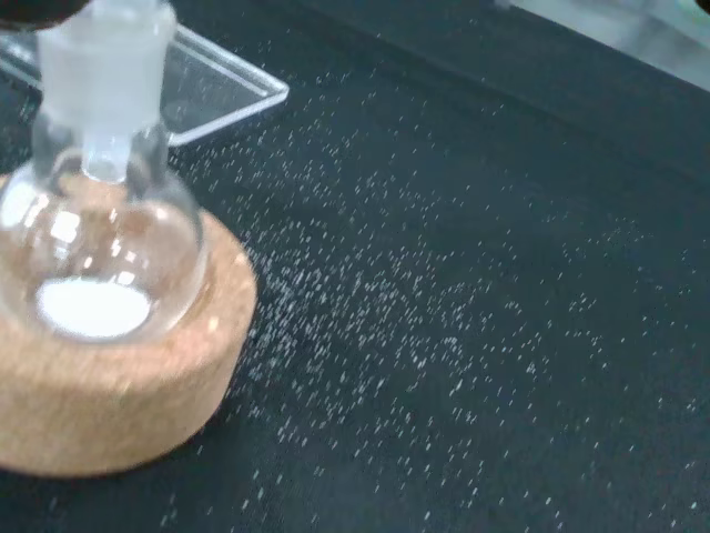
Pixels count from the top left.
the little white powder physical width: 1.3 cm
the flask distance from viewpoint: 15.1 cm
